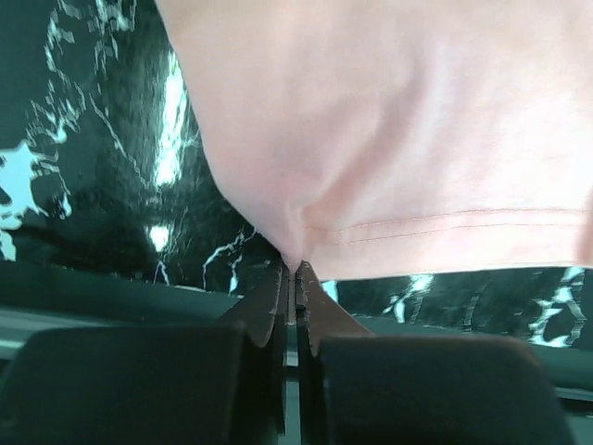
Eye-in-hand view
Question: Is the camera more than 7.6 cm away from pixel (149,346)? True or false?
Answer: false

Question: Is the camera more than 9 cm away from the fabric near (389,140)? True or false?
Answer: true

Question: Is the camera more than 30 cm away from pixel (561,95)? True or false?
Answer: false

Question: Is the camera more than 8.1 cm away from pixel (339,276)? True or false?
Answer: true

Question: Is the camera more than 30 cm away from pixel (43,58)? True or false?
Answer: false

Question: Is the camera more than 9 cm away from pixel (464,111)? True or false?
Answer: true

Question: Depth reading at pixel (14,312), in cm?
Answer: 15.5 cm

